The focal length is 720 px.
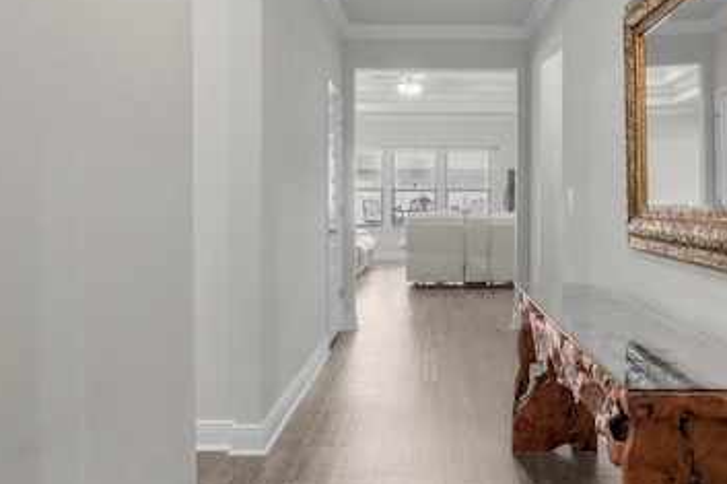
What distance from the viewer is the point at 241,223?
3.15 metres

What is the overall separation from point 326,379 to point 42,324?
3.06 metres

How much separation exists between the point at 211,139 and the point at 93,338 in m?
1.70

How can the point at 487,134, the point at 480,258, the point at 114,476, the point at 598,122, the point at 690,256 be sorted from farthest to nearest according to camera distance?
the point at 487,134
the point at 480,258
the point at 598,122
the point at 690,256
the point at 114,476

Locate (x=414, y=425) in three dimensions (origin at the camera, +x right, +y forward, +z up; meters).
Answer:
(0.26, 3.50, -0.88)

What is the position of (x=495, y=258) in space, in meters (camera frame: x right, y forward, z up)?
(1.58, 8.44, -0.19)

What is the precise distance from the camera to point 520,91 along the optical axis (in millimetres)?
5871

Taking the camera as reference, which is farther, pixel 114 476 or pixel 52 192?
pixel 114 476

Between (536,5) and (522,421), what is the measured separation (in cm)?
320

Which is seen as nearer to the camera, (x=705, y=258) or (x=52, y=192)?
(x=52, y=192)

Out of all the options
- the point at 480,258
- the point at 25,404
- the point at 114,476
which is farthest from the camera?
the point at 480,258

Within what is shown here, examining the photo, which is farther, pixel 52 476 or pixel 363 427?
pixel 363 427

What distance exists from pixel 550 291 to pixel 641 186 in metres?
0.69

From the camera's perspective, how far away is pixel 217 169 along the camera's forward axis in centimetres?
323

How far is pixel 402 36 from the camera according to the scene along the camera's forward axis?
588 centimetres

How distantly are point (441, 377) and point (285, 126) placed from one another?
1.80 metres

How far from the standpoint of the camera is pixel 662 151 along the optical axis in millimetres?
2465

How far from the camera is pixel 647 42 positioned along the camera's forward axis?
2.58 metres

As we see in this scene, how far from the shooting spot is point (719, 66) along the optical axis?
1.97 m

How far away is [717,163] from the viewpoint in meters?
1.99

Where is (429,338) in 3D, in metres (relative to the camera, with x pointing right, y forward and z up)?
(0.52, 5.57, -0.74)

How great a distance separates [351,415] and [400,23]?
3355 millimetres

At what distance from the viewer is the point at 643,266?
107 inches
